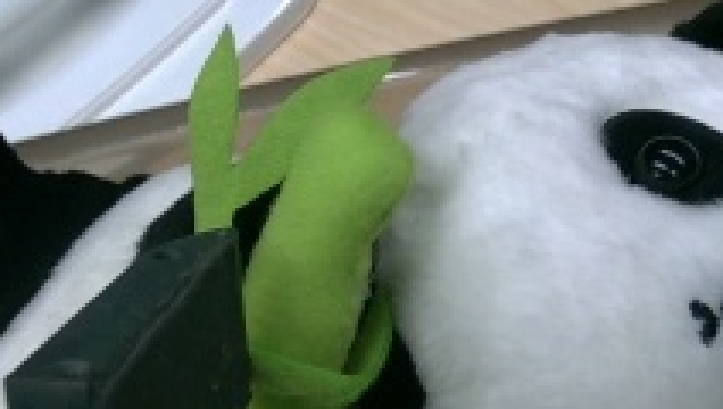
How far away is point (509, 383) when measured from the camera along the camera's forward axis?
0.333ft

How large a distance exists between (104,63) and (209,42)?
0.052m

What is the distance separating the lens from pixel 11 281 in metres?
0.147

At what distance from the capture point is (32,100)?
0.373 meters

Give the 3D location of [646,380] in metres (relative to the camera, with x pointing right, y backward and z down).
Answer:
(0.039, -0.097, 0.024)

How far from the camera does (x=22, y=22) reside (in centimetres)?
39.9

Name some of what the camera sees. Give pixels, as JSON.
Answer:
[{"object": "green felt bamboo", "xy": [315, 223]}]

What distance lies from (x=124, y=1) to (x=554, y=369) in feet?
1.136

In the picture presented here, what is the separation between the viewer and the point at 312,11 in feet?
1.214

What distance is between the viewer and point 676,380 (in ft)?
0.302

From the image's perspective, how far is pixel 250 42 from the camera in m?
0.355

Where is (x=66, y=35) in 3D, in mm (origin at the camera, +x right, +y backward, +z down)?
(-143, -386, -83)

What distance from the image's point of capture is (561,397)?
0.099 m
